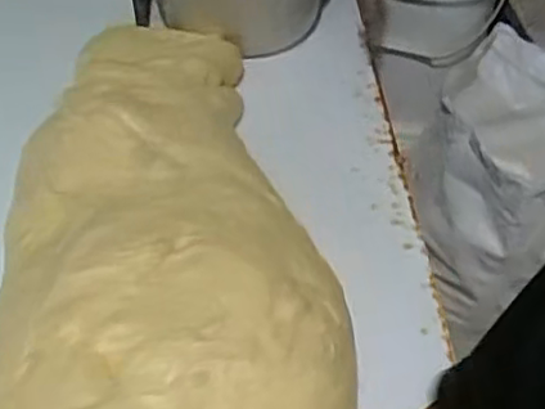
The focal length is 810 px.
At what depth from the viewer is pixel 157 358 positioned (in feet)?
1.973

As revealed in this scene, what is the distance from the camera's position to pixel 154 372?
592mm

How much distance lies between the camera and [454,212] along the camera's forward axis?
1.209 metres

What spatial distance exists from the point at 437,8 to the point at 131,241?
0.837m

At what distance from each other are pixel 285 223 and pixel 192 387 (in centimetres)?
20.0

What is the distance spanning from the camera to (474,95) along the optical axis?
1324mm

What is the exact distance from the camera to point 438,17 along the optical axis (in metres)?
1.340

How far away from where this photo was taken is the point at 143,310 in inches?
24.89

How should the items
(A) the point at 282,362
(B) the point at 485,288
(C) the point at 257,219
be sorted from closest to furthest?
(A) the point at 282,362
(C) the point at 257,219
(B) the point at 485,288

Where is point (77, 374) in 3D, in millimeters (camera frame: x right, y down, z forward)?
(-138, 123, 599)

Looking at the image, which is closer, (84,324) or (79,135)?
(84,324)

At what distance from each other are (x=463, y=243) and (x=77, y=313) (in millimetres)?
709

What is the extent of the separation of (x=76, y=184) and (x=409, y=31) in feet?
2.490

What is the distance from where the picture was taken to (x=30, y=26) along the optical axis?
4.344 ft

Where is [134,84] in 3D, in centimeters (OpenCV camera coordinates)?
(-13.8, -12.2, 85.4)

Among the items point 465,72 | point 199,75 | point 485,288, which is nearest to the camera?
point 199,75

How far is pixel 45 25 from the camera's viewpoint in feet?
4.344

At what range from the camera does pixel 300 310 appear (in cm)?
65.3

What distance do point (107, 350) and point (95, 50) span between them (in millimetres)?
415

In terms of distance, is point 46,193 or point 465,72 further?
point 465,72

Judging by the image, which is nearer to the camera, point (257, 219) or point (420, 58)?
point (257, 219)

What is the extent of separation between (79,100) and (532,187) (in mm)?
583

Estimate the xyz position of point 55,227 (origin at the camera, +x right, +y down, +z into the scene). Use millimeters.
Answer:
(-187, 20, 736)
